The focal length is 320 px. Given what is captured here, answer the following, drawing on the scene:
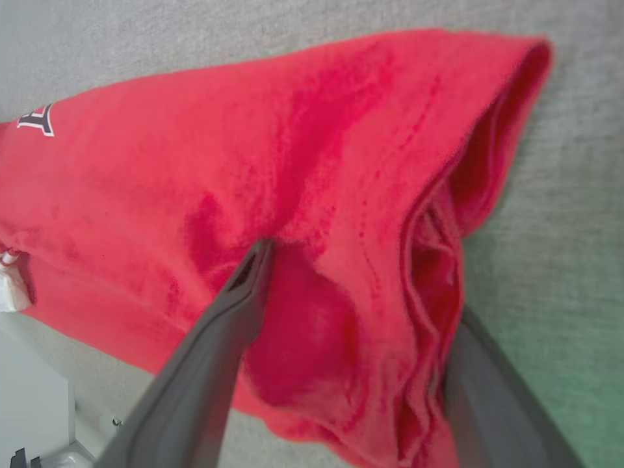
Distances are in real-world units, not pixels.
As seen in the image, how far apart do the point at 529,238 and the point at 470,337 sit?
27 mm

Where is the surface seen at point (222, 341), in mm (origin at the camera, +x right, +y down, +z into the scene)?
(-20, 24, 71)

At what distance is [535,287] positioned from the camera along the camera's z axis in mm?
71

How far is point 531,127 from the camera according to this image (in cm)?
6.5

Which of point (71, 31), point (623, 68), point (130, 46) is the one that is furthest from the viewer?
point (71, 31)

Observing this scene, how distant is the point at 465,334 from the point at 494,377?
1.1cm

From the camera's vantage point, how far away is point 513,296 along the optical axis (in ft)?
0.24

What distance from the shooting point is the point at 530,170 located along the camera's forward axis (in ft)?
0.22

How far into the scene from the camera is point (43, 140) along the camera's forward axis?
192 mm

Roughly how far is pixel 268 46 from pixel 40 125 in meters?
0.18

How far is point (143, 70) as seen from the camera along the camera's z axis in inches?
5.68

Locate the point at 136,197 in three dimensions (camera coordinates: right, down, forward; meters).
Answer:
(-0.073, -0.015, 0.137)

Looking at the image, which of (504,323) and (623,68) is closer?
(623,68)

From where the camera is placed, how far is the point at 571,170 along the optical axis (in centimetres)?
6.4

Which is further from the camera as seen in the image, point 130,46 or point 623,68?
point 130,46

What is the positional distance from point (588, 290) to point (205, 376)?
8.4cm

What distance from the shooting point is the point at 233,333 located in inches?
2.96

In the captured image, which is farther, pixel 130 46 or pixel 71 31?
pixel 71 31

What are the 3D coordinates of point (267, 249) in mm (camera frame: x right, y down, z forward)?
(-13, 5, 97)

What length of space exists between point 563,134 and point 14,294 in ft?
1.07

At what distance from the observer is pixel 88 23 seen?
168mm

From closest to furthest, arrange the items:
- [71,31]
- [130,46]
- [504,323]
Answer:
[504,323], [130,46], [71,31]

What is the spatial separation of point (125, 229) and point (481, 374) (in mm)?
147
